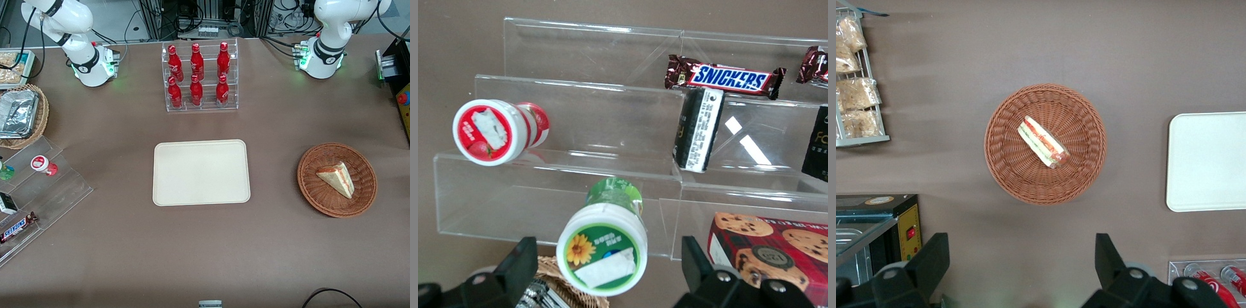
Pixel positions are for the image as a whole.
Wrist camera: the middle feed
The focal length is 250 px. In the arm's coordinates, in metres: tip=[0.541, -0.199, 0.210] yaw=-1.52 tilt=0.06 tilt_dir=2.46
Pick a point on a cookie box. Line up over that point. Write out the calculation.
Cookie box: at (767, 249)
Spot straight below the gripper: (610, 239)
Gap right in the picture ≈ 0.106 m
Gap up in the picture ≈ -0.017 m
Picture right, in the arm's axes = (cos(yaw), sin(yaw)) = (cos(-1.52), sin(-1.52)) = (0.051, -0.999)
Picture up, in the arm's axes = (-sin(yaw), cos(yaw)) = (0.999, 0.051)
Move = gap right × picture right + gap up × picture up = 0.106 × (0.051, -0.999) + (-0.017) × (0.999, 0.051) = (-0.012, -0.107) m
Target = tip + move = (0.541, -0.199) + (-0.012, -0.107) = (0.529, -0.306) m
Distance to move = √((-0.012)² + (-0.107)²) = 0.108 m
Lined up before the move (within 0.02 m)? 0.108 ≥ 0.02, so no
